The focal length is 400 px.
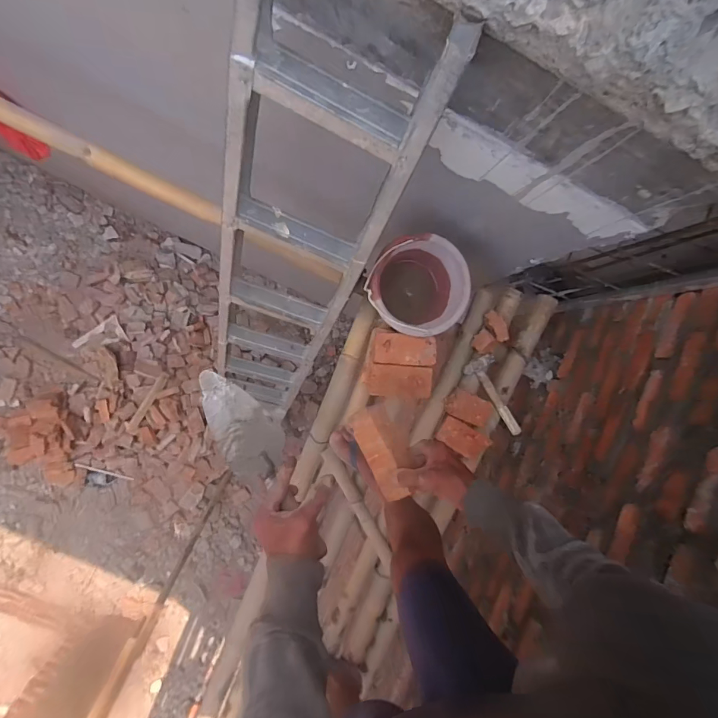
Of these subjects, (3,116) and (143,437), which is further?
(143,437)

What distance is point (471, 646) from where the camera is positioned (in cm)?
55.0

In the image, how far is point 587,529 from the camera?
2.875ft

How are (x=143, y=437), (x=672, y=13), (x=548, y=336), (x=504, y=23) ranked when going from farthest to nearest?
(x=143, y=437), (x=548, y=336), (x=504, y=23), (x=672, y=13)

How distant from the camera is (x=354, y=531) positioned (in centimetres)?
117.9

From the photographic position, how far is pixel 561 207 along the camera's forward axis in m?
0.798

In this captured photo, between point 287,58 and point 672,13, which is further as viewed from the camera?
point 287,58

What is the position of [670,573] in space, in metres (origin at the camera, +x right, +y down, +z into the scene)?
(0.527, 0.364, 0.686)

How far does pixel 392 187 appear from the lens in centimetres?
68.5

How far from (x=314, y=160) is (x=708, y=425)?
47.20 inches

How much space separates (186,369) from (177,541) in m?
1.083

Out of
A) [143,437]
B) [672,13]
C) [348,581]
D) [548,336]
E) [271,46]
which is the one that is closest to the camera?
[672,13]

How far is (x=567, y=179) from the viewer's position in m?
0.714

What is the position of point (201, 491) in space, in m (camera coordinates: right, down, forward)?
(-1.013, 0.849, 2.596)

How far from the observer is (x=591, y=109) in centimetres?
56.3

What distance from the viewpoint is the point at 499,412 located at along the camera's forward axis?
45.76 inches

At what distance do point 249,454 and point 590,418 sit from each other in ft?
2.779

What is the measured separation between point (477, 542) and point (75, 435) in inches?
94.04

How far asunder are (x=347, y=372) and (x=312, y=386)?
1775 mm

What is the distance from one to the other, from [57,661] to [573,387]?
2704 mm

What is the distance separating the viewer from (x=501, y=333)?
1.107 metres

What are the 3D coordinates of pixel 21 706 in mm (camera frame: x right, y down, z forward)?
(-1475, 1517, 1766)

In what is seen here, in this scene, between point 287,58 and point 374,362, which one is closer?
point 287,58
